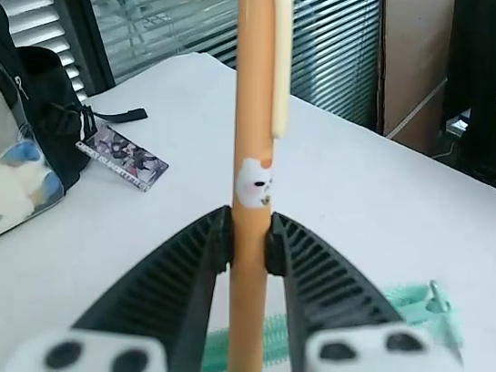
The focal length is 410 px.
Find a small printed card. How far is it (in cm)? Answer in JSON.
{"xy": [108, 146], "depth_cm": 47.8}
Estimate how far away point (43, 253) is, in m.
0.406
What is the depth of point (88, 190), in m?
0.471
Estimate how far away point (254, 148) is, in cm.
12.2
